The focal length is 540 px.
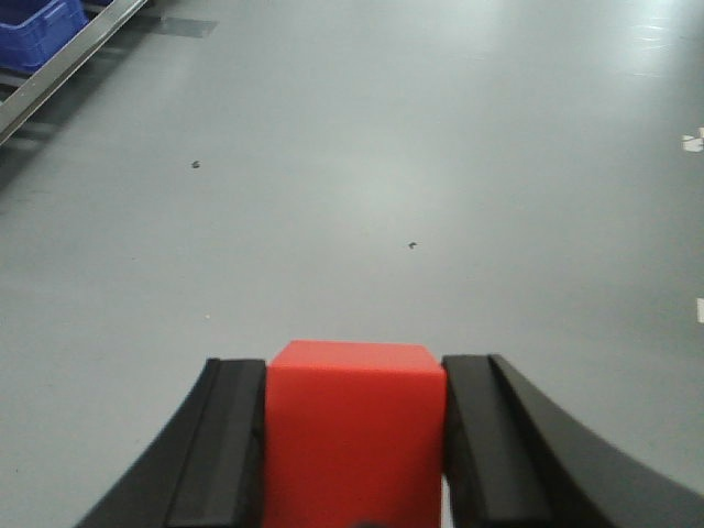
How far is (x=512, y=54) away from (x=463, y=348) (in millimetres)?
1379

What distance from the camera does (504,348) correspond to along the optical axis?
4.329 feet

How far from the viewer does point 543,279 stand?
1.452 meters

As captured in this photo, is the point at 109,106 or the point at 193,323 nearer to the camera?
the point at 193,323

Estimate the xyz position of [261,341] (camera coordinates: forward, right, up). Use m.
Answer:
(1.014, -0.170, -0.179)

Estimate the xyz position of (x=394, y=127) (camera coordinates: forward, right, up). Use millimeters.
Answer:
(1935, 146, 420)

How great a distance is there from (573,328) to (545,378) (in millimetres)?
173

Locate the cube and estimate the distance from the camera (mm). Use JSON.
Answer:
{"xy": [355, 441], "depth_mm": 101}

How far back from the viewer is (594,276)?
4.749 ft

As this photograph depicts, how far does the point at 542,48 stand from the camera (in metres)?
2.197

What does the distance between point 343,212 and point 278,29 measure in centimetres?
50.1

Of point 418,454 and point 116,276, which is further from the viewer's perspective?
point 116,276

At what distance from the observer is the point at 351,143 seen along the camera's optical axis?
1.861m

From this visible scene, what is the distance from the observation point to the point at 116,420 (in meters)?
1.017

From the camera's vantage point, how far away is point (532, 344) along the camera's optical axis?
132.9 centimetres

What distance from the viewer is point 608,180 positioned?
1672 millimetres

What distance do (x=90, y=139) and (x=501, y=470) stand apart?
4.046ft

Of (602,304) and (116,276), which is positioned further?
(602,304)
